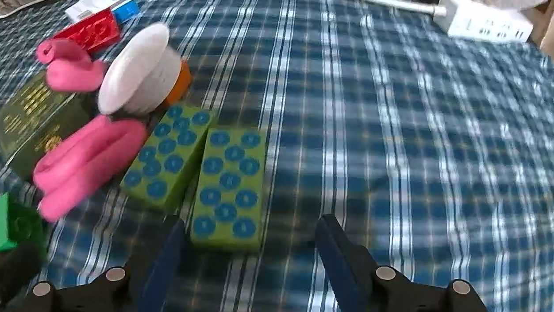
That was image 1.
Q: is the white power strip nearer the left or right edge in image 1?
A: right
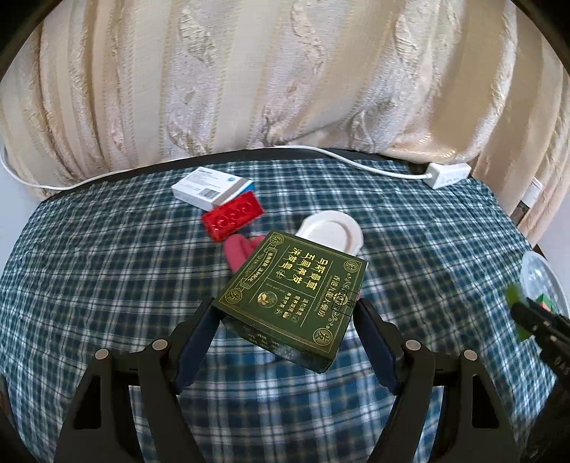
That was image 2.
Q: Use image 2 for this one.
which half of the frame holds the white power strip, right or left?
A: right
